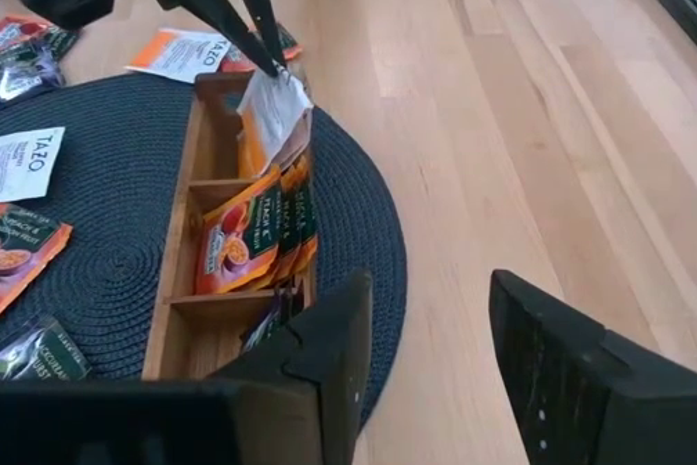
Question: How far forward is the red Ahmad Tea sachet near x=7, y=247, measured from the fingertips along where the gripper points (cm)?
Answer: ~17.1 centimetres.

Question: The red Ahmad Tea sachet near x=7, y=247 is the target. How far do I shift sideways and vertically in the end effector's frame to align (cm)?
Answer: Left by 26.5 centimetres / down by 6.3 centimetres.

